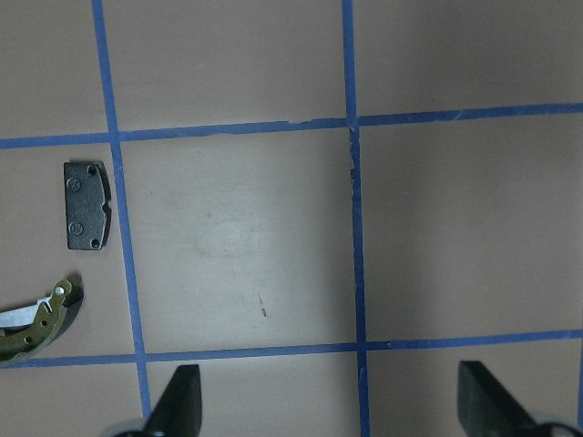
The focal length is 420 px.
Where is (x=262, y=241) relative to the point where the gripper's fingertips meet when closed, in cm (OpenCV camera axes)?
(-4.5, -3.5, 28.1)

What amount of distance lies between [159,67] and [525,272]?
0.427 metres

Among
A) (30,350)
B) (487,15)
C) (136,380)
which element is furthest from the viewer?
(136,380)

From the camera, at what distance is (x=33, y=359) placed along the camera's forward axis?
46.5 cm

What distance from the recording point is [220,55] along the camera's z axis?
0.413 metres

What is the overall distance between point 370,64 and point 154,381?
1.333 feet

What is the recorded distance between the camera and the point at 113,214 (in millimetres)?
439

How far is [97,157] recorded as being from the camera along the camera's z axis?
1.412 feet

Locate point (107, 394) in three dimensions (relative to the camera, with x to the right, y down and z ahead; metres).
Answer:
(-0.208, 0.195, 0.471)

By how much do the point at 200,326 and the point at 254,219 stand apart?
13.1 centimetres

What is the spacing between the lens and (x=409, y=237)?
1.438ft

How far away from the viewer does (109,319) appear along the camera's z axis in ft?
1.501

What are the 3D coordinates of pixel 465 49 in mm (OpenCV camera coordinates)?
(167, -165, 409)

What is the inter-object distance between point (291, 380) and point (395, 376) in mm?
115

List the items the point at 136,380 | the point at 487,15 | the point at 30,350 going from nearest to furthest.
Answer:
the point at 487,15 < the point at 30,350 < the point at 136,380

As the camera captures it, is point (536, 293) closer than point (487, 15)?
No

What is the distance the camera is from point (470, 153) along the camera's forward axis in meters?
0.424

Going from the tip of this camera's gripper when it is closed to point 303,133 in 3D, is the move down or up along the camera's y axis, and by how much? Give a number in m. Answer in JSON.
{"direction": "up", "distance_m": 0.145}

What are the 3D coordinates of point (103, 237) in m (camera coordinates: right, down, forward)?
(-0.195, 0.017, 0.433)

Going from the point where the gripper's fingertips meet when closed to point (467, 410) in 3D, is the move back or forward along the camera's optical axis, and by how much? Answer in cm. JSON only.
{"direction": "back", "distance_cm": 2.3}

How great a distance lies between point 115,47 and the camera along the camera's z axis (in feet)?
1.357

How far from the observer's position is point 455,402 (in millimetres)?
466

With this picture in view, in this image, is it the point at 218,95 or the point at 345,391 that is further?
the point at 345,391

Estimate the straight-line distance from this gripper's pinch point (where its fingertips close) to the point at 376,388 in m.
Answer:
0.340

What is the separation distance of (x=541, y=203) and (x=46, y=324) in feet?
1.740

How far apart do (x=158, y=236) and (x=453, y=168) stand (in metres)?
0.311
